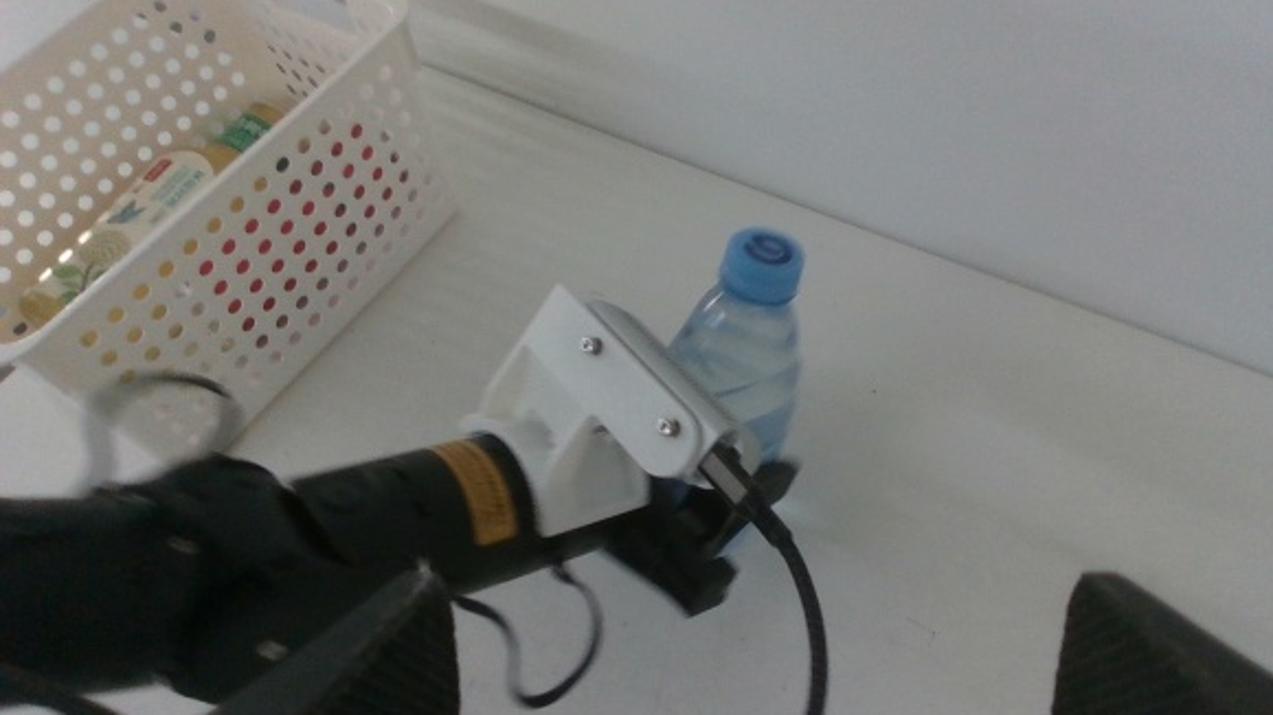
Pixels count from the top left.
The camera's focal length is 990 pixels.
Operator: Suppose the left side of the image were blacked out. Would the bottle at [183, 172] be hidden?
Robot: Yes.
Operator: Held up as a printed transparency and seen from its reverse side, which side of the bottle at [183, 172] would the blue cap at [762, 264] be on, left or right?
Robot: Left.
